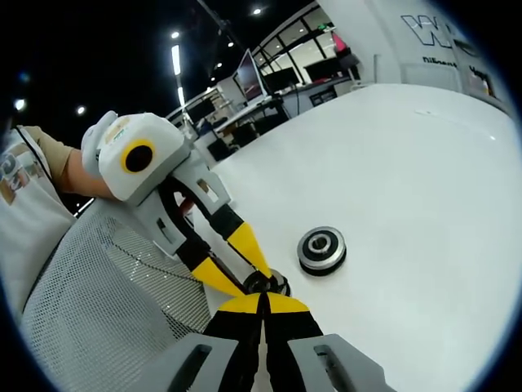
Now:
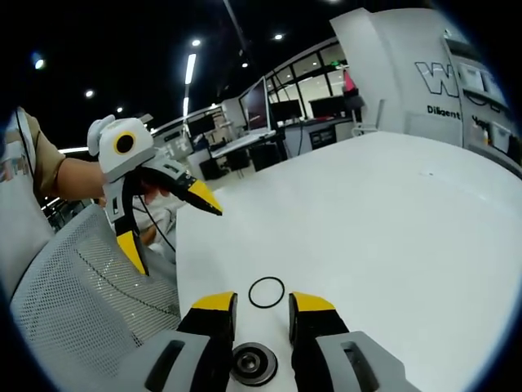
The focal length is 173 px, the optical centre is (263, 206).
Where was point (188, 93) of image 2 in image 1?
[181, 83]
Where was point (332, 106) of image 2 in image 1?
[328, 68]
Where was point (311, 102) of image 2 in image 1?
[306, 67]
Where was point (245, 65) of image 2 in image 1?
[230, 45]
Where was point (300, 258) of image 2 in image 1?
[307, 196]
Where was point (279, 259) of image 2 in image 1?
[287, 200]
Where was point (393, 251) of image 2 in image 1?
[397, 178]
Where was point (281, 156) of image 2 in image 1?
[283, 119]
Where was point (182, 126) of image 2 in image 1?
[182, 116]
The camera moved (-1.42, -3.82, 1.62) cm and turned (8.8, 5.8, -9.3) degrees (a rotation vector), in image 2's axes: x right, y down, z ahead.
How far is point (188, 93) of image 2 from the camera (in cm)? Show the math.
Same point in image 1: (181, 83)
Lens distortion: too large to triangulate
Estimated depth ≈ 313.1 cm
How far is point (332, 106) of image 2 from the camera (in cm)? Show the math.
Same point in image 1: (328, 68)
Lens distortion: too large to triangulate
Estimated depth ≈ 239.5 cm
